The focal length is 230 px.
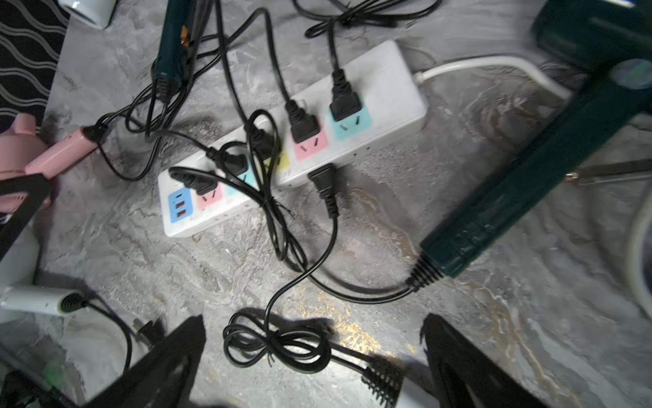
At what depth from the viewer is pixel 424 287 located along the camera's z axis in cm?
19.6

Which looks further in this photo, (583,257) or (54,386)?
(54,386)

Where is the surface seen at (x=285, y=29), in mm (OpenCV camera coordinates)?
(-37, -196, 283)

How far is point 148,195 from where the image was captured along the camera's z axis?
32.5 centimetres

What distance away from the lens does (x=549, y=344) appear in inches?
6.46

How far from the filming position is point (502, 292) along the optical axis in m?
0.178

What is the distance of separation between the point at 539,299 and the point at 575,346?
32 millimetres

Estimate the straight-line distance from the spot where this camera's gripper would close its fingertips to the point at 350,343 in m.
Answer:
0.139

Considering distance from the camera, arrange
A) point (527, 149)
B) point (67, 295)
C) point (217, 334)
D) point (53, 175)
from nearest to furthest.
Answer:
point (527, 149) → point (217, 334) → point (67, 295) → point (53, 175)

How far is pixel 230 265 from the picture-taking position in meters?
0.264

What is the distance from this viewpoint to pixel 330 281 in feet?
0.731

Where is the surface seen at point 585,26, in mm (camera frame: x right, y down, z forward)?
(174, -103, 146)

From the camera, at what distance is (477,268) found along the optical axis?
185 millimetres

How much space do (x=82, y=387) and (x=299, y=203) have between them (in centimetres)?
39.6

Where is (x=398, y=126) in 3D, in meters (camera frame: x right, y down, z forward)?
(0.069, -0.057, 0.191)

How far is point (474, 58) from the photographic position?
0.206 metres

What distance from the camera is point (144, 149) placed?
0.343 metres

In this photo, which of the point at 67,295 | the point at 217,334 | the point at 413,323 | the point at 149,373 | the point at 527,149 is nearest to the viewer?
the point at 149,373

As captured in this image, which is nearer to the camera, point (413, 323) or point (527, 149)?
point (527, 149)

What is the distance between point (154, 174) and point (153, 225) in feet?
0.223

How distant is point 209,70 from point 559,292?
43.0 cm

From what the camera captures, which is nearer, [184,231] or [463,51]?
[463,51]

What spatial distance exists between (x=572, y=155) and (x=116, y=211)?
1.666ft

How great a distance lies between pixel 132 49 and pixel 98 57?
97 mm

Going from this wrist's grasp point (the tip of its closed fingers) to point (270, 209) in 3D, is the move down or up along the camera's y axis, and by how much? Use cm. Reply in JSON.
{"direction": "up", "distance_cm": 4.2}

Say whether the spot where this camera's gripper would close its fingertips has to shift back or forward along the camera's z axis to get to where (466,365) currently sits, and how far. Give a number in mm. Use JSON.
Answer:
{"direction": "back", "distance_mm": 24}

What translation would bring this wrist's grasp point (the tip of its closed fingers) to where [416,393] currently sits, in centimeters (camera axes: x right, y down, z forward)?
(7.2, 8.6, 7.9)
